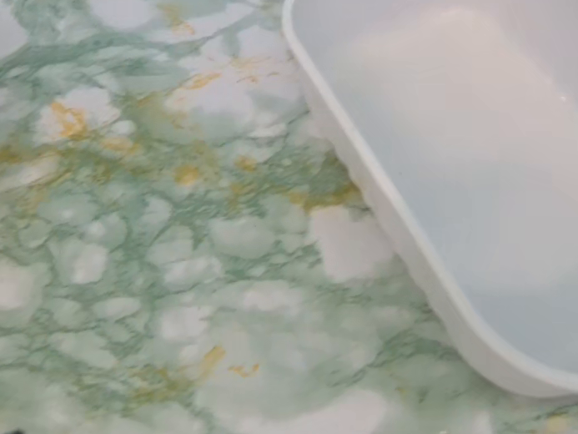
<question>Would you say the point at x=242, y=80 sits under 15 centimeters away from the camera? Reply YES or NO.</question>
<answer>NO</answer>
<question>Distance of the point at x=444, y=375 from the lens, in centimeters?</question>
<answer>Roughly 26.6 centimeters.</answer>
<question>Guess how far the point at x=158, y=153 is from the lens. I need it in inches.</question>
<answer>Maybe 12.9 inches.</answer>
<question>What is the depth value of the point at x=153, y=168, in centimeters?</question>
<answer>It's about 32.5 centimeters away.</answer>
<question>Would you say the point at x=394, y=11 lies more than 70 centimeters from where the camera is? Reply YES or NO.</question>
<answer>NO</answer>
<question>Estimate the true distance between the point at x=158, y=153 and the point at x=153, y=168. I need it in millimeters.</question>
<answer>Around 9 millimeters, point to point.</answer>
